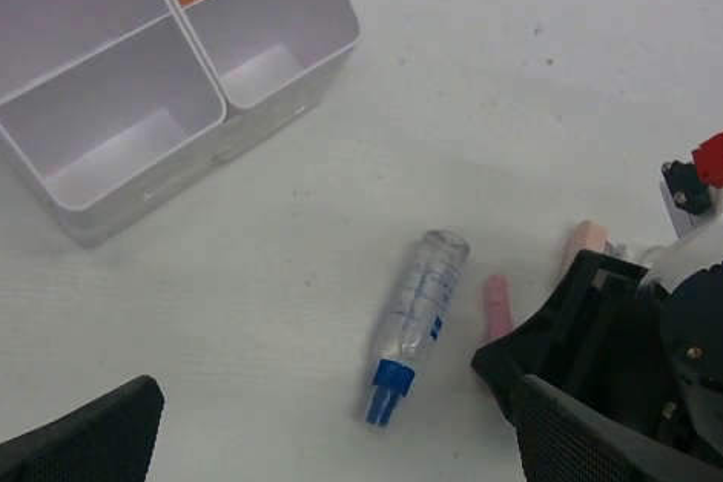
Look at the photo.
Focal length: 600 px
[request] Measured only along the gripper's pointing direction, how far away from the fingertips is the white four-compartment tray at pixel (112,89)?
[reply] Approximately 198 millimeters.
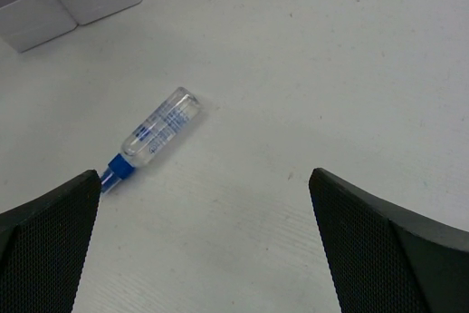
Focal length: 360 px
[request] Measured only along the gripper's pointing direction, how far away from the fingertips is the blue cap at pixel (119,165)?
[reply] Approximately 108 millimeters.
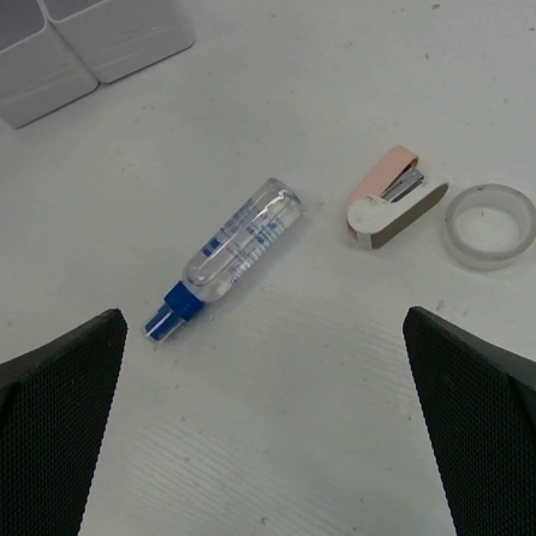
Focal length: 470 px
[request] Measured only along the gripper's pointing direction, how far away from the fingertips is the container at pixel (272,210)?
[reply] Approximately 137 millimeters.
